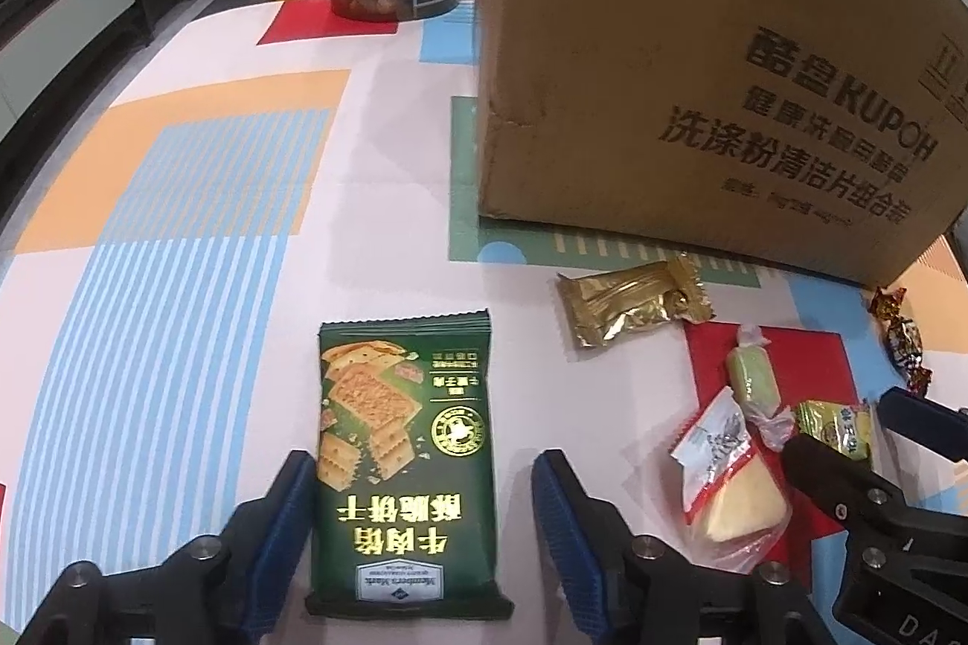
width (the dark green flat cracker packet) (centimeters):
4.4
